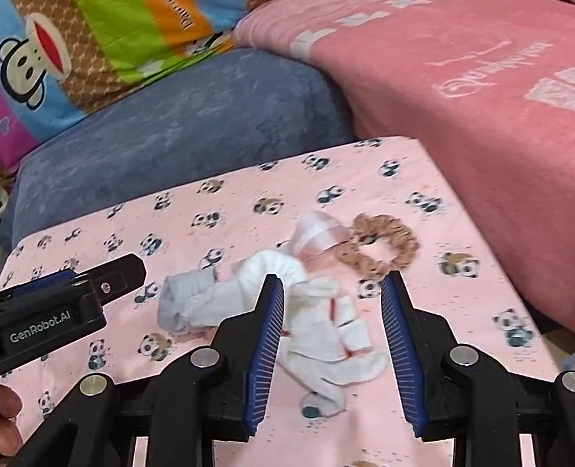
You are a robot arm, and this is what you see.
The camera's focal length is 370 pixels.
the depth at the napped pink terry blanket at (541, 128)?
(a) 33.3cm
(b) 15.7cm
(a)
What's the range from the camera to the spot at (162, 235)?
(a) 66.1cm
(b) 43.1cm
(b)
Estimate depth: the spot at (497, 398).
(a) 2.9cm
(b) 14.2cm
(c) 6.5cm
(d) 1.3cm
(c)
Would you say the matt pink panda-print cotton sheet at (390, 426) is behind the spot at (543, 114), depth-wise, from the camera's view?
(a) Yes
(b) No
(b)
